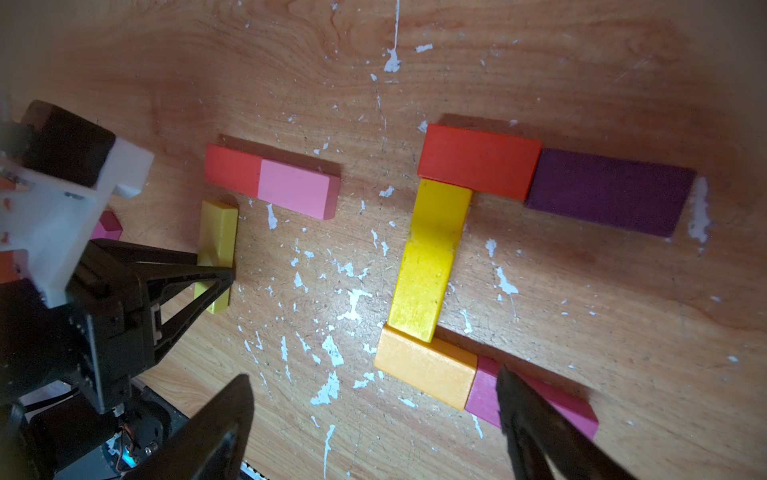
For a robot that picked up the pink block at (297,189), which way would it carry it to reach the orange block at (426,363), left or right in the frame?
right
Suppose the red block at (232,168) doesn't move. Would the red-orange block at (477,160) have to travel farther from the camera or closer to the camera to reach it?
farther
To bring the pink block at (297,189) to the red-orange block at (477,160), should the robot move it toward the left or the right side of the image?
right
